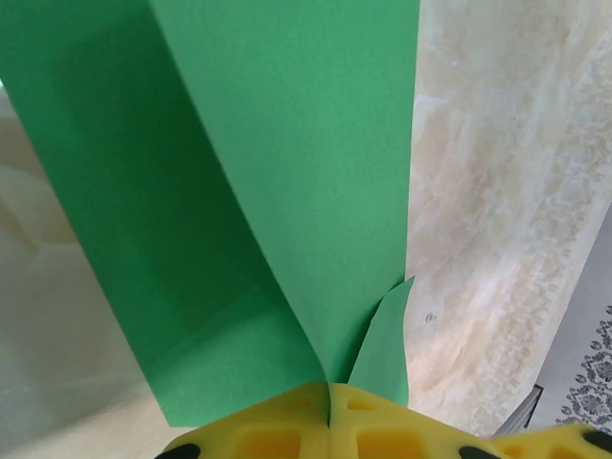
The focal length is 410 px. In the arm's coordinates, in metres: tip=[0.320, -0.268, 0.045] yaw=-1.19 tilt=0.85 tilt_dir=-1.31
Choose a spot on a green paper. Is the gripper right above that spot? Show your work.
Green paper: at (380, 368)
Spot straight below the gripper: (252, 346)
Offset right in the picture: about 0.059 m
Offset up in the picture: about -0.053 m
Picture right, in the arm's axes = (cos(yaw), sin(yaw)) = (cos(-1.19), sin(-1.19)) = (0.372, -0.928)
Picture up, in the arm's axes = (-sin(yaw), cos(yaw)) = (0.928, 0.372)
Move = offset right * picture right + offset up * picture up = 0.059 * (0.372, -0.928) + (-0.053) * (0.928, 0.372) = (-0.027, -0.074) m
Target = tip + move = (0.320, -0.268) + (-0.027, -0.074) = (0.293, -0.342) m
Length of the move = sqrt((-0.027)^2 + (-0.074)^2) = 0.079 m
Lined up (within 0.02 m)? 0.079 >= 0.02, so no
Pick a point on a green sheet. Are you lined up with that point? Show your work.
Green sheet: at (281, 135)
Spot straight below the gripper: (252, 346)
Offset right in the picture: about 0.016 m
Offset up in the picture: about 0.053 m
Picture right, in the arm's axes = (cos(yaw), sin(yaw)) = (cos(-1.19), sin(-1.19)) = (0.372, -0.928)
Picture up, in the arm's axes = (-sin(yaw), cos(yaw)) = (0.928, 0.372)
Move = offset right * picture right + offset up * picture up = 0.016 * (0.372, -0.928) + 0.053 * (0.928, 0.372) = (0.055, 0.005) m
Target = tip + move = (0.320, -0.268) + (0.055, 0.005) = (0.375, -0.263) m
Length of the move = sqrt(0.055^2 + 0.005^2) = 0.055 m
Lined up (within 0.02 m)? 0.055 >= 0.02, so no
